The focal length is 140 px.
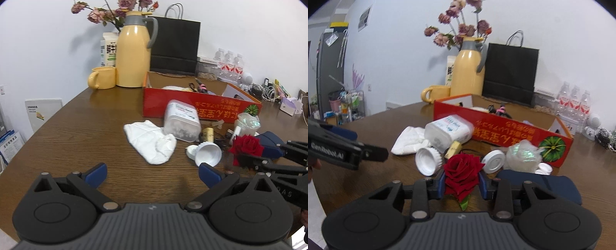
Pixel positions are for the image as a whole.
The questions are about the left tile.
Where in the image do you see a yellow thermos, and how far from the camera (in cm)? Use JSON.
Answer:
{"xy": [134, 52], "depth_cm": 46.9}

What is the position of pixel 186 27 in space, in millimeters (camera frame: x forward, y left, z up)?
(527, -154, 465)

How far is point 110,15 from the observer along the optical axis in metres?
0.48

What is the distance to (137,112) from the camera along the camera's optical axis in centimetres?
35.3

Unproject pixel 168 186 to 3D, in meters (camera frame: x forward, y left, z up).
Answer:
(0.175, -0.020, -0.075)

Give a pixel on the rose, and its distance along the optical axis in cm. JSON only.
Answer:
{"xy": [247, 146], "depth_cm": 17.6}

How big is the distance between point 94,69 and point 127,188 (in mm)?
505

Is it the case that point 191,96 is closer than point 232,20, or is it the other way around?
point 191,96

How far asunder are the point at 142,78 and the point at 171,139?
1.197 feet

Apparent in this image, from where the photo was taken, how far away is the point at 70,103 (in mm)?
389

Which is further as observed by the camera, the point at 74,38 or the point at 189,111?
the point at 74,38

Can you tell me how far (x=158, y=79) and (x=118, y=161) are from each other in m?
0.38

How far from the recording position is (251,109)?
31.7 centimetres

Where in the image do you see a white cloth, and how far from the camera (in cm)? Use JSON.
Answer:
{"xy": [152, 140], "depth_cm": 23.8}

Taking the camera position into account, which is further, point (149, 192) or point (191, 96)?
point (191, 96)

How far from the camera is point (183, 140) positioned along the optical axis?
0.26 metres

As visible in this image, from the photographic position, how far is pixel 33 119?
0.89 m

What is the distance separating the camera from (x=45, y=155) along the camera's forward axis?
0.19m

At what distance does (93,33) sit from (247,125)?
0.84m

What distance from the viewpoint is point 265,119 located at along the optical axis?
41.0 centimetres
